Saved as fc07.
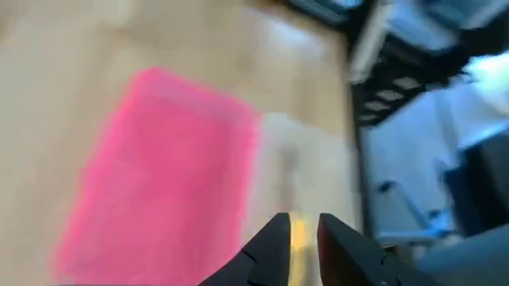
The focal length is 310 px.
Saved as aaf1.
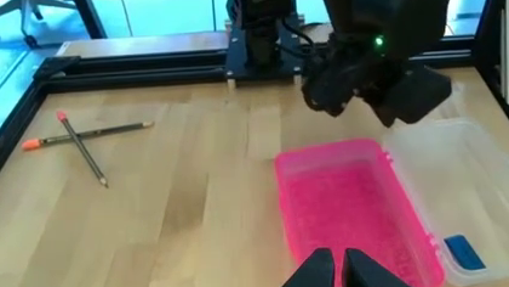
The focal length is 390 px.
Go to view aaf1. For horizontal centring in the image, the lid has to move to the left.
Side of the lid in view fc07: left.
